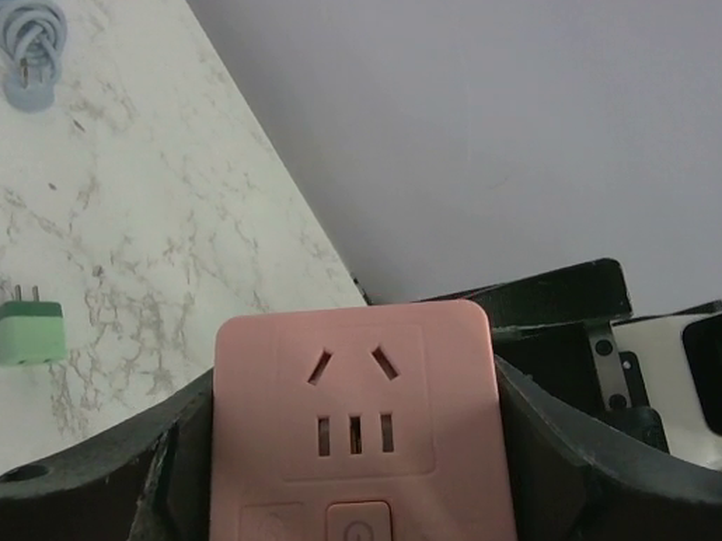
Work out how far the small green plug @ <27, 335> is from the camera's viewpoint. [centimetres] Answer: 39.9
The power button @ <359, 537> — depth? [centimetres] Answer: 9.5
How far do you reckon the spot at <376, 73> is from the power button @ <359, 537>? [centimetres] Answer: 73.7
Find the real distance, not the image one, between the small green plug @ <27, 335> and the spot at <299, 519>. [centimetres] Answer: 38.0
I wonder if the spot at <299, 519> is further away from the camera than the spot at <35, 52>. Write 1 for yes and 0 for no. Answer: 0
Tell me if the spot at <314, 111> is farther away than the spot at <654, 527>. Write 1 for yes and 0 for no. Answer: 1
